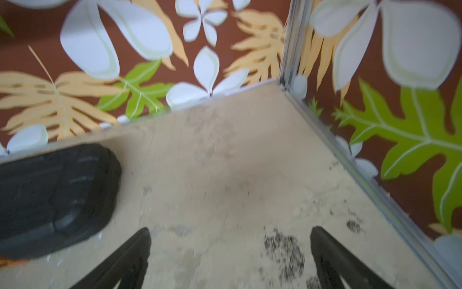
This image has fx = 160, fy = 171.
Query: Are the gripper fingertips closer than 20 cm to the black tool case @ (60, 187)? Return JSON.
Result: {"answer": false}
